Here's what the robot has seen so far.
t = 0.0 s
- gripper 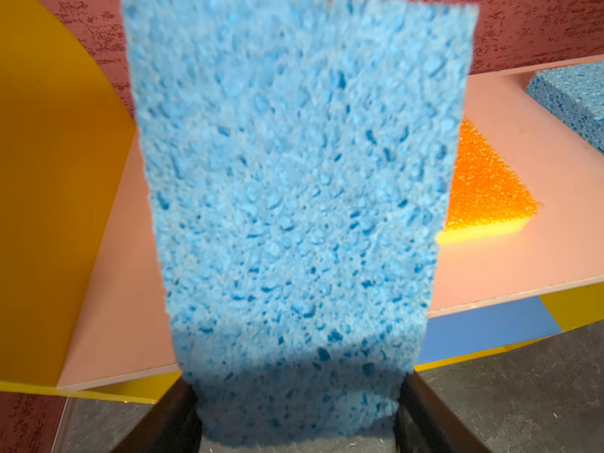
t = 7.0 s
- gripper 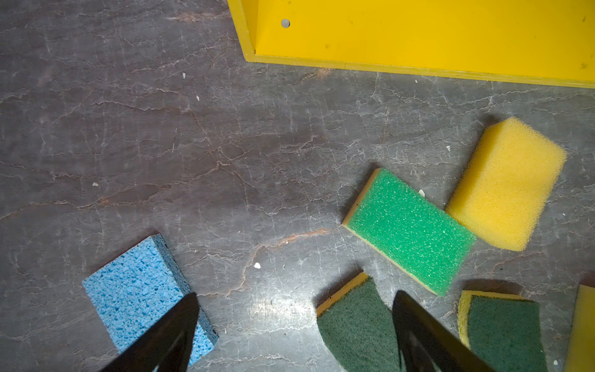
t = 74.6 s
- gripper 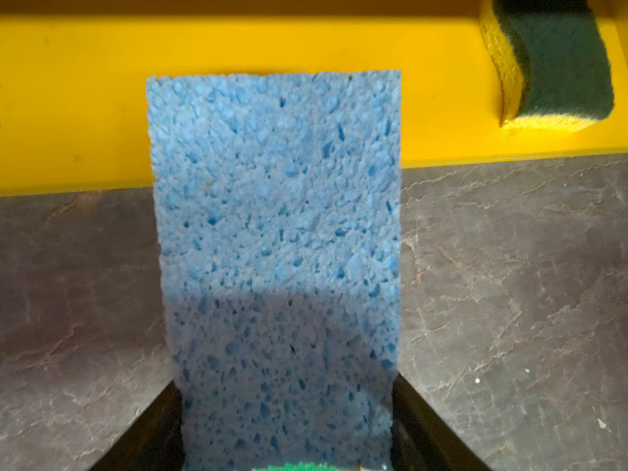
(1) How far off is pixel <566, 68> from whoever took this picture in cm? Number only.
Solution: 19.1
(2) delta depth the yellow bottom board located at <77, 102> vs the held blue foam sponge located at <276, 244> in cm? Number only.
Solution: 6.8
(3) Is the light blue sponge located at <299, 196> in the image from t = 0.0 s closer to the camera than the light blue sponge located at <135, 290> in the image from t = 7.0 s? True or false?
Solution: true
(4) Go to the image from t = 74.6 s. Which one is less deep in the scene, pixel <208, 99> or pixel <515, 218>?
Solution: pixel <208, 99>
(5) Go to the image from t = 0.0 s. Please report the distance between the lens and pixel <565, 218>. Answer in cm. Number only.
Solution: 16.4
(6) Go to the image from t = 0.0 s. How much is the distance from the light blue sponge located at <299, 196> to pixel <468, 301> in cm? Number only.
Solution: 12.8
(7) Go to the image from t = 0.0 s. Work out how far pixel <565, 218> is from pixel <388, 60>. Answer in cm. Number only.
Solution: 18.9
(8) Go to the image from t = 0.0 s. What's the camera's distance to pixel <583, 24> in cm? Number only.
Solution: 41.2
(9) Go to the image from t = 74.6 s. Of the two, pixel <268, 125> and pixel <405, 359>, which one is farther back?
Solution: pixel <405, 359>
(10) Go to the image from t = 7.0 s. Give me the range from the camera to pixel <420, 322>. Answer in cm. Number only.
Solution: 7.5
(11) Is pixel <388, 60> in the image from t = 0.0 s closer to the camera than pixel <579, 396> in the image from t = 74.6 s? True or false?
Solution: true
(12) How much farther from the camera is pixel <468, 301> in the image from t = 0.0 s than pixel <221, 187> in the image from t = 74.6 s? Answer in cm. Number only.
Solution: 6.3
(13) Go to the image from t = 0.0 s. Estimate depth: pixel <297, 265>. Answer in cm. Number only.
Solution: 6.5
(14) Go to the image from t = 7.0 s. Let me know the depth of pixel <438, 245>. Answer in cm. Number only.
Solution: 20.6
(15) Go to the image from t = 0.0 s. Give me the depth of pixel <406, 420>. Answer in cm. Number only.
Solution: 8.1
